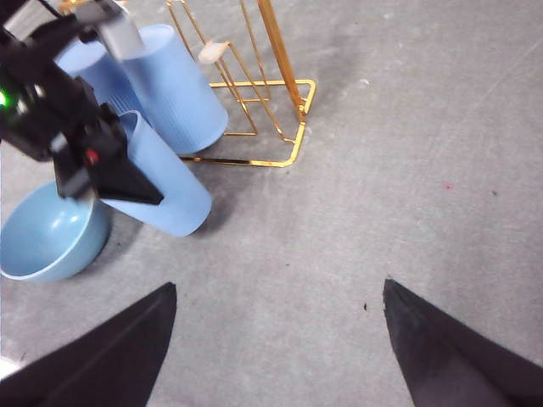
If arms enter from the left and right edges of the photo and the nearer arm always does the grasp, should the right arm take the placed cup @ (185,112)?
no
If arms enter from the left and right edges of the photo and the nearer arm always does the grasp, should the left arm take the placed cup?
yes
